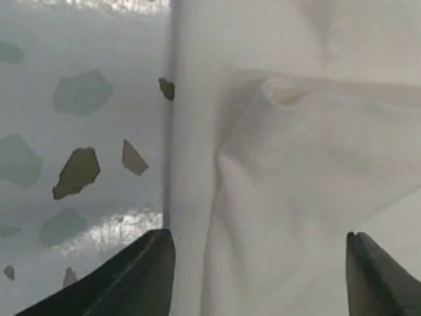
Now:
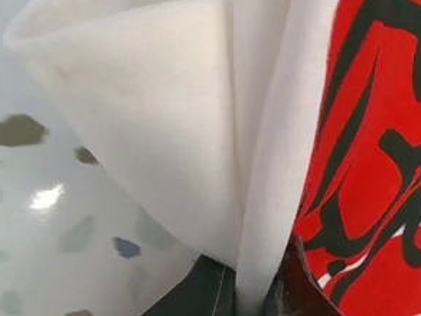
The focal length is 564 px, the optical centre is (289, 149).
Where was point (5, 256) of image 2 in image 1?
out of view
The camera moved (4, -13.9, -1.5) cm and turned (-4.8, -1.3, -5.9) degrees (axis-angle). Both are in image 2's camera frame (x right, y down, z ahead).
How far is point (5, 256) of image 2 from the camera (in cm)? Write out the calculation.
Match in image 1: out of view, so can't triangulate
Estimated depth ≈ 18.8 cm
